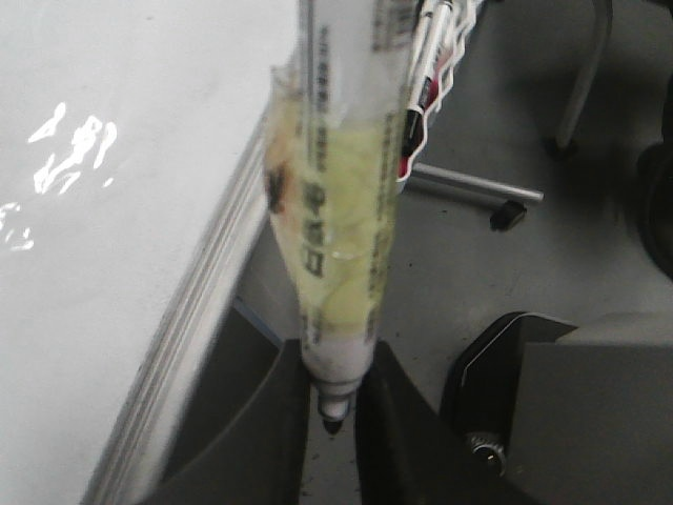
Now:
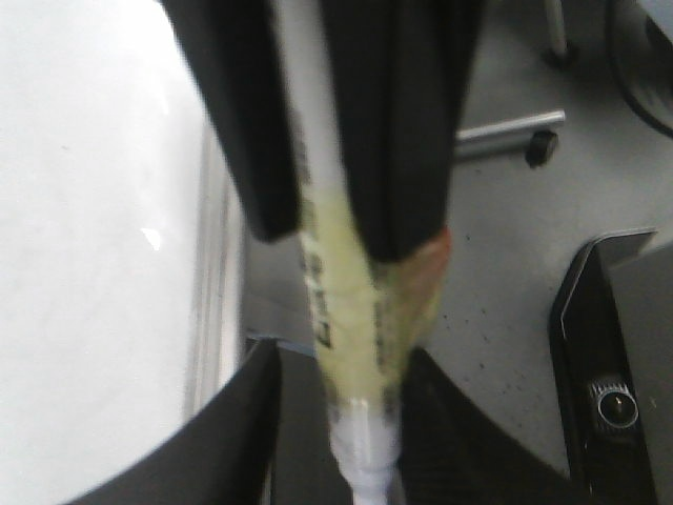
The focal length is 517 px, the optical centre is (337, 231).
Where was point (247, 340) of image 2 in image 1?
[239, 293]
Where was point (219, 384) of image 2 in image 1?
[197, 327]
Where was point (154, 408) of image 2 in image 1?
[124, 325]
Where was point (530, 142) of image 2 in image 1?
[501, 207]
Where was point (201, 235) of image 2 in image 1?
[237, 169]
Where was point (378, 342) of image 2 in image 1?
moved
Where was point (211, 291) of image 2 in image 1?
[226, 231]
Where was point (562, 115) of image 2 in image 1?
[539, 196]
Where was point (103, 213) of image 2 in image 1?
[153, 102]
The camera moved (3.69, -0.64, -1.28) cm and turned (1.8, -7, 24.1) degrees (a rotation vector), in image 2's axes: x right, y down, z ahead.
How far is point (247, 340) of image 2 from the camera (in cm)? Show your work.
In image 1: (239, 293)
Lens distortion: small
Without the rotation = (239, 293) rotated by (-1.8, 7, -24.1) degrees = (338, 330)
Parallax in x = 338 − 247 = 91 px
Pixels from centre = 338 − 337 = 1 px
Depth = (focal length × move right − pixels from centre × move ahead) / parallax = (517 × 3.69 − 1 × (-1.28)) / 91 = (1907.73 − (-1.28)) / 91 = 1909.01 / 91 = 21.0 cm
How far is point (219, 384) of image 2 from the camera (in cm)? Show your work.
In image 1: (197, 327)
Lens distortion: small
Without the rotation = (197, 327) rotated by (-1.8, 7, -24.1) degrees = (314, 377)
Parallax in x = 314 − 219 = 95 px
Pixels from centre = 314 − 337 = -23 px
Depth = (focal length × move right − pixels from centre × move ahead) / parallax = (517 × 3.69 − (-23) × (-1.28)) / 95 = (1907.73 − 29.44) / 95 = 1878.29 / 95 = 19.8 cm
